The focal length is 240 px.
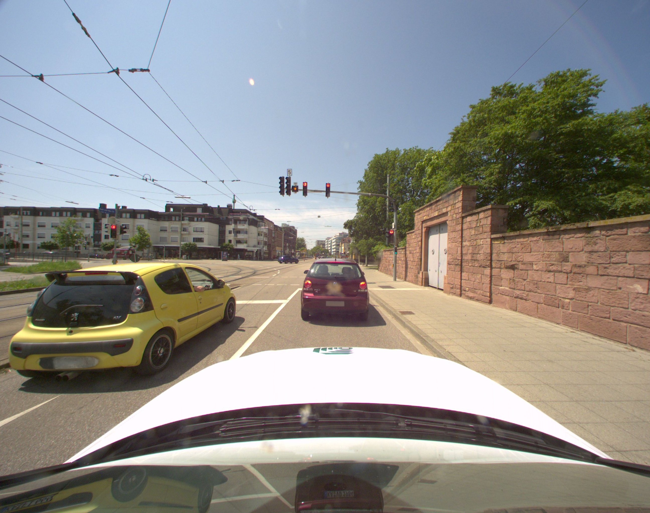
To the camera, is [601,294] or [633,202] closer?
[601,294]

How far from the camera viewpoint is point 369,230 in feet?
95.5

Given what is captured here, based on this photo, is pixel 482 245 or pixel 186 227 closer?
pixel 482 245

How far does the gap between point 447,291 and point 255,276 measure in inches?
532

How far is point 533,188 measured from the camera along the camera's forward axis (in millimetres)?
12608

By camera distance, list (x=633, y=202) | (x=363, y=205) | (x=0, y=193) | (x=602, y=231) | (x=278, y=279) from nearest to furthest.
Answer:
(x=602, y=231) → (x=633, y=202) → (x=278, y=279) → (x=363, y=205) → (x=0, y=193)

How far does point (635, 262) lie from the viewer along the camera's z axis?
12.0 ft

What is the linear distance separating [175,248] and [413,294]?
70515 mm

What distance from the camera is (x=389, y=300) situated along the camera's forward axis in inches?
307

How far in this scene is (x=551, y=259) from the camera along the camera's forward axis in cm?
508

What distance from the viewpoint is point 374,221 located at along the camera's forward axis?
2430 centimetres

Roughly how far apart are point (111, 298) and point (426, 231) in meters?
11.9

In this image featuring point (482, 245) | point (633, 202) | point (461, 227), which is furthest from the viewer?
point (633, 202)

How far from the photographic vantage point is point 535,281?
5.46m

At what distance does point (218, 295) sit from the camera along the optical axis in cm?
492

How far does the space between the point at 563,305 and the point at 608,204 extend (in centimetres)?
969

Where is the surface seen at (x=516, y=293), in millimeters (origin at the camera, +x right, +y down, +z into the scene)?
(4612, 945, 5982)

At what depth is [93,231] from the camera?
62.4m

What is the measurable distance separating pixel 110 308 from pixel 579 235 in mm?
7661

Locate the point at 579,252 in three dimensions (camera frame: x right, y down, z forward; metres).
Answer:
(4.63, -0.04, 4.50)

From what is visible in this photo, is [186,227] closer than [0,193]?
No

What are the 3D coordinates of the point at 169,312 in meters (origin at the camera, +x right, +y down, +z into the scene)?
(-2.28, 0.82, 3.47)

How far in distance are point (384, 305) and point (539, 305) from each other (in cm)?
354
